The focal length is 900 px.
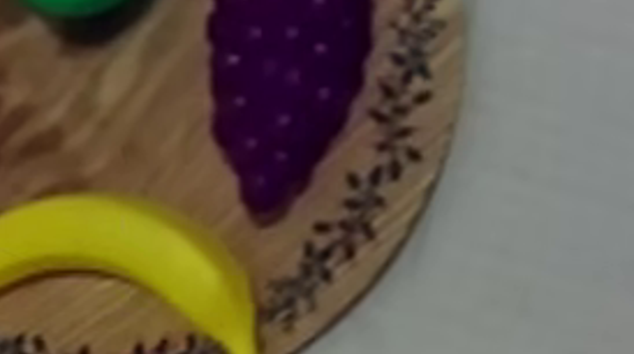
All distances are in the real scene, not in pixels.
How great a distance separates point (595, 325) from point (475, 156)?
0.09 m

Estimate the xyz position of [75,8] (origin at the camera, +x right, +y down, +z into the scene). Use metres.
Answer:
(-0.103, -0.073, 0.369)

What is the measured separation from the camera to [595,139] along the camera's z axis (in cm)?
37.1

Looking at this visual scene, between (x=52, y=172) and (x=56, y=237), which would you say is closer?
(x=56, y=237)

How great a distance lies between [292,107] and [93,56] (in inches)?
4.79

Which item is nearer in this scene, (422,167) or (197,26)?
(422,167)

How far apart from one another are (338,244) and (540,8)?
5.31 inches

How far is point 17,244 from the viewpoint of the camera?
1.233 feet

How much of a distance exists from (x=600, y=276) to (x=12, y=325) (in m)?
0.27

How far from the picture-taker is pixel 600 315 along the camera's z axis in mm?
368

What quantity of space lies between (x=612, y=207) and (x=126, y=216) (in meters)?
0.20

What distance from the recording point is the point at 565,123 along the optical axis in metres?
0.37

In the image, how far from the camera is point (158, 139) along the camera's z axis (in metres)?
0.41

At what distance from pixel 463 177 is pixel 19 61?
220mm

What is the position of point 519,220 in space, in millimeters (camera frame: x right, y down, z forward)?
(86, 18, 375)

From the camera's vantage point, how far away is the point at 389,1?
1.248 ft

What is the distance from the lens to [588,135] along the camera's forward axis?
1.219 feet

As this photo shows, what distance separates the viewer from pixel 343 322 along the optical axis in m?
0.39

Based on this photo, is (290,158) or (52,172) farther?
(52,172)

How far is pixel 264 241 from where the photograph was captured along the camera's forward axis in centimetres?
38.7

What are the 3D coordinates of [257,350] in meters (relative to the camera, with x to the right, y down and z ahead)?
(-0.025, 0.074, 0.379)
